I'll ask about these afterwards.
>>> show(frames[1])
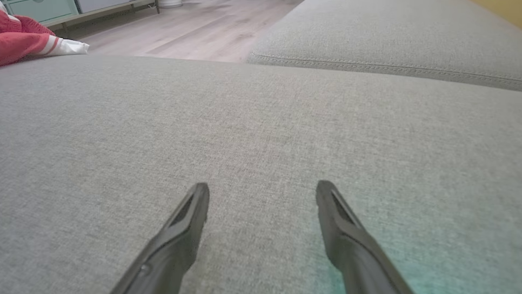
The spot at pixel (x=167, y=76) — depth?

Around 259 millimeters.

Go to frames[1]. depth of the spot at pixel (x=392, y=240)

Around 100 millimeters.

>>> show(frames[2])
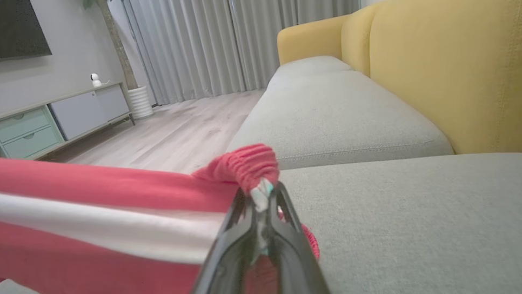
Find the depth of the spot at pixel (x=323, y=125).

Around 695 millimeters.

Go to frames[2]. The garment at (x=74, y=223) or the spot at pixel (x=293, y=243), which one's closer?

The spot at pixel (x=293, y=243).

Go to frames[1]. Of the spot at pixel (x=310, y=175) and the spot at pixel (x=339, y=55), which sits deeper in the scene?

The spot at pixel (x=339, y=55).

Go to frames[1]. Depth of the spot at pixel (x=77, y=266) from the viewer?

Around 96 millimeters.

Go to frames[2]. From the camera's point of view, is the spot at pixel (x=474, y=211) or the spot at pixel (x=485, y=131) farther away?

The spot at pixel (x=485, y=131).

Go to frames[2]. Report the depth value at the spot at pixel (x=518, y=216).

Around 266 millimeters.

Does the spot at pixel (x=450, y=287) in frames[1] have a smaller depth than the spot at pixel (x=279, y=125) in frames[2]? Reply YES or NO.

YES.

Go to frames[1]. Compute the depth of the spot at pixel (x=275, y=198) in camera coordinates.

Around 119 millimeters.

